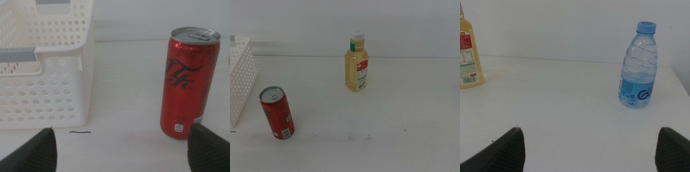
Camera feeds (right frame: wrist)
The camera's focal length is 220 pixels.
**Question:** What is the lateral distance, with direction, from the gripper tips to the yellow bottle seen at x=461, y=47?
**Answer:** left: 24.3 cm

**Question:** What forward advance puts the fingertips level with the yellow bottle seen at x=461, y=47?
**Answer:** 33.2 cm

